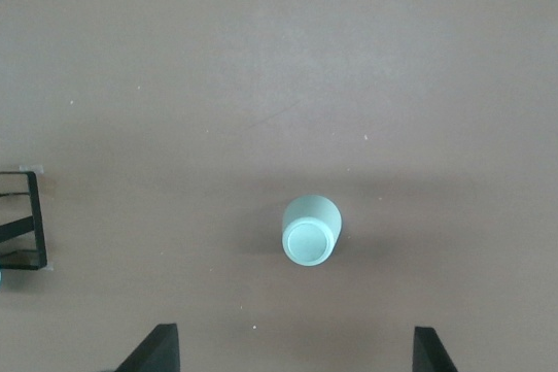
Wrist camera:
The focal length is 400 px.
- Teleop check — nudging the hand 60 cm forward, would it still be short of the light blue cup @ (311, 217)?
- no
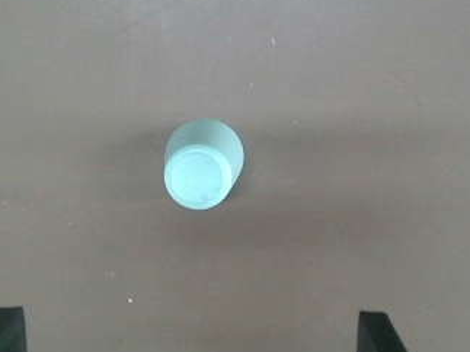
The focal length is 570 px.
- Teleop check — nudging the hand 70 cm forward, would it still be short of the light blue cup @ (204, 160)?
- no
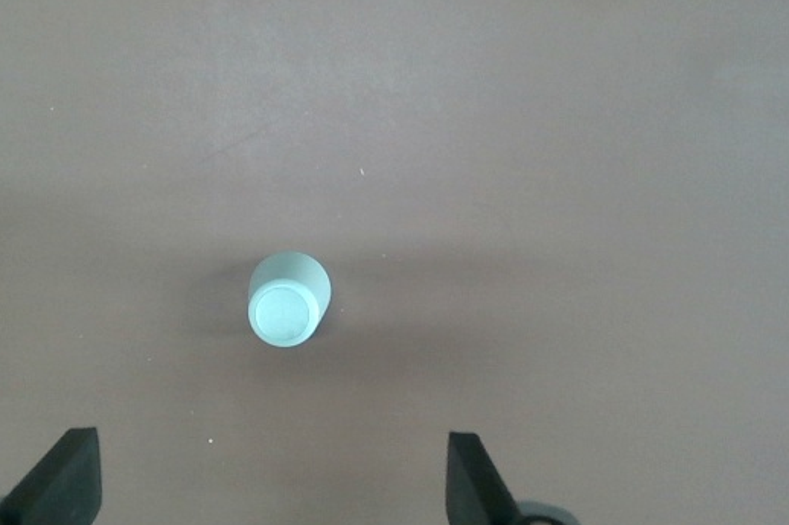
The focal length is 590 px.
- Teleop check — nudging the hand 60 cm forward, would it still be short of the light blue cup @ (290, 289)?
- no
